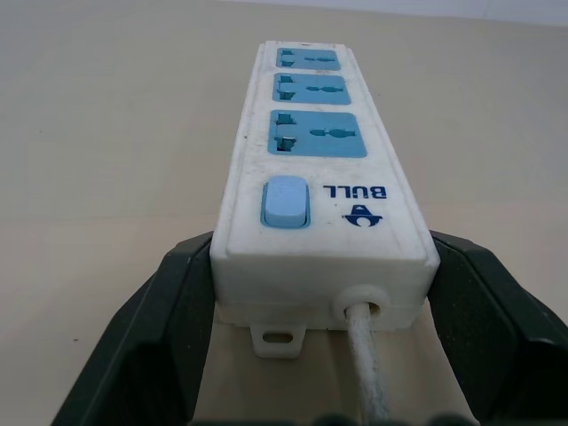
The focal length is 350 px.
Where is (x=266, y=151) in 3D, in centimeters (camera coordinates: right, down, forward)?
(-0.6, -2.0, 11.3)

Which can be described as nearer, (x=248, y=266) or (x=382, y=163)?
(x=248, y=266)

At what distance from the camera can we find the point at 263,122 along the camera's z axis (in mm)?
127

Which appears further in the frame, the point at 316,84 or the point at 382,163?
the point at 316,84

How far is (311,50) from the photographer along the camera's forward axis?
0.187m

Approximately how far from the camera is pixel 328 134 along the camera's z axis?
0.122 m

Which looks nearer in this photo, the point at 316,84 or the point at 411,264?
the point at 411,264

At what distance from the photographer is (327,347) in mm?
102

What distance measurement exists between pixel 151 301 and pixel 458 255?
2.55 inches

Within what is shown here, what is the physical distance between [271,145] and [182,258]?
54 millimetres

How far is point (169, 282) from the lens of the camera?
69mm

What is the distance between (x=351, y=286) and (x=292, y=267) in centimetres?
1.6

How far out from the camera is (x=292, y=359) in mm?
99

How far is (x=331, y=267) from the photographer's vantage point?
0.270 ft

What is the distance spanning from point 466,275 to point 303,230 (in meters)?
0.037

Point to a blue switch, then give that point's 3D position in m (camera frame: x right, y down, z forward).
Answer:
(286, 200), at (0.001, -0.004, 0.089)

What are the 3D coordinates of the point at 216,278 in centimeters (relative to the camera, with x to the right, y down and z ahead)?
(-1.7, 1.6, 8.6)

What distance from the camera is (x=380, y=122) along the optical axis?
5.07 inches
